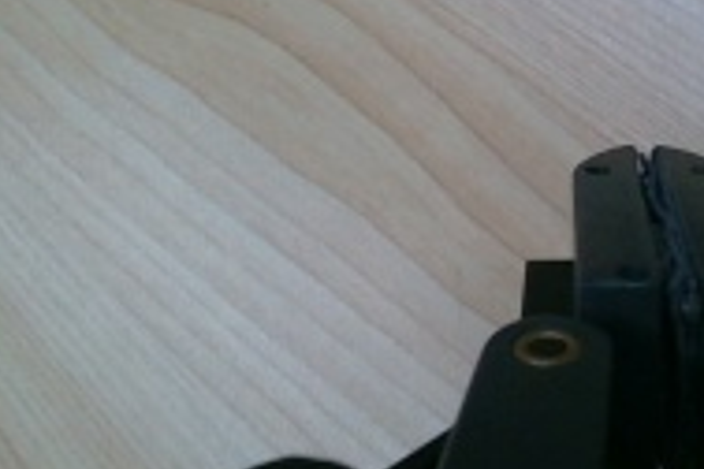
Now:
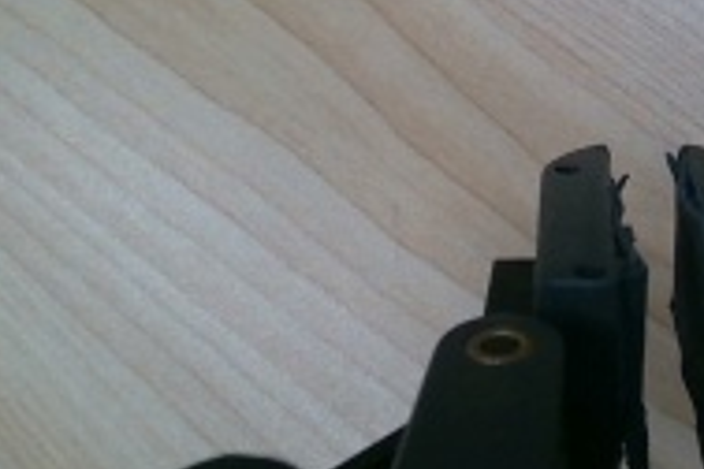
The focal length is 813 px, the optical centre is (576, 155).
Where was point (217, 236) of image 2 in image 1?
[304, 292]
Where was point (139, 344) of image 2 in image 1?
[235, 384]
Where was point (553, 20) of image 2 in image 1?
[593, 112]
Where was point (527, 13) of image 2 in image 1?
[571, 105]
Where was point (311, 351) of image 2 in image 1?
[384, 393]
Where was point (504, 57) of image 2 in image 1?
[552, 143]
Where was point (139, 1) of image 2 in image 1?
[237, 87]
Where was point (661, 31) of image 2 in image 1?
[685, 124]
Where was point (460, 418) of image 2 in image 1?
on the gripper
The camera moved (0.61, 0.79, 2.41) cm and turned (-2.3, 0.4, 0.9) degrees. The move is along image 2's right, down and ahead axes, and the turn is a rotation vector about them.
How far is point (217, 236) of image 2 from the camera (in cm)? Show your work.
In image 1: (304, 292)
Lens distortion: small
Corrected for the turn = (304, 292) rotated by (2.3, -0.4, -0.9) degrees = (301, 263)
Shift in x = 301 − 217 = 84 px
Pixels from centre = 301 − 576 = -275 px
Depth = (focal length × move right − pixels from centre × move ahead) ÷ shift = (813 × 0.61 − (-275) × 2.41) ÷ 84 = (495.93 − (-662.75)) ÷ 84 = 1158.68 ÷ 84 = 13.8 cm
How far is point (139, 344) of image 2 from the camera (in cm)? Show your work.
In image 1: (235, 384)
Lens distortion: small
Corrected for the turn = (235, 384) rotated by (2.3, -0.4, -0.9) degrees = (235, 355)
Shift in x = 235 − 139 = 96 px
Pixels from centre = 235 − 576 = -341 px
Depth = (focal length × move right − pixels from centre × move ahead) ÷ shift = (813 × 0.61 − (-341) × 2.41) ÷ 96 = (495.93 − (-821.81)) ÷ 96 = 1317.74 ÷ 96 = 13.7 cm
